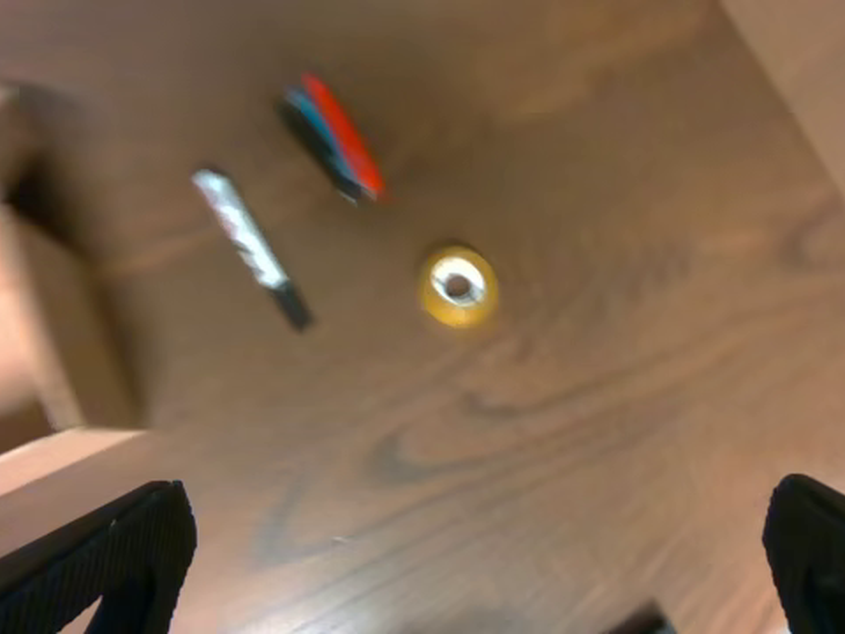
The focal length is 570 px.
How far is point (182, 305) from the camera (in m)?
0.401
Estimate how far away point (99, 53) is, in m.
0.429
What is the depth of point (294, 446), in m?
0.394
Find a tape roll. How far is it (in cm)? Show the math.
Position in the image: (456, 280)
Edges: (458, 247), (458, 326)
Apparent size = 326 - 247 = 79 px
Real size ≈ 6.3 cm
Depth = focal length · real size / apparent size = 570 · 6.3 / 79 = 45.5 cm
